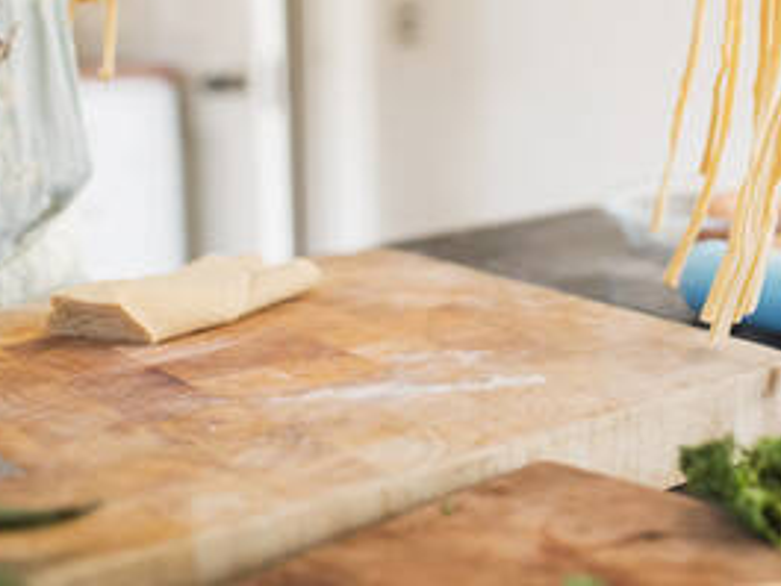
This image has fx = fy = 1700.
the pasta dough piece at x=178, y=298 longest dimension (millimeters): 151
